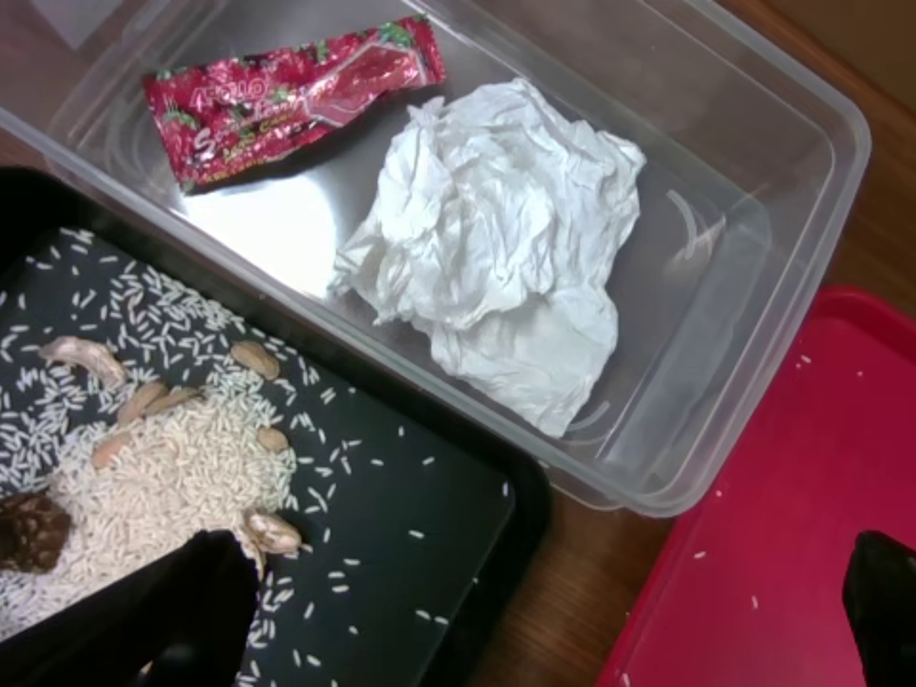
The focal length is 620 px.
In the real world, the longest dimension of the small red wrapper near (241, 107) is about 5.3 inches.
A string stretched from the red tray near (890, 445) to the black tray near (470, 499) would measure 9.1 inches.
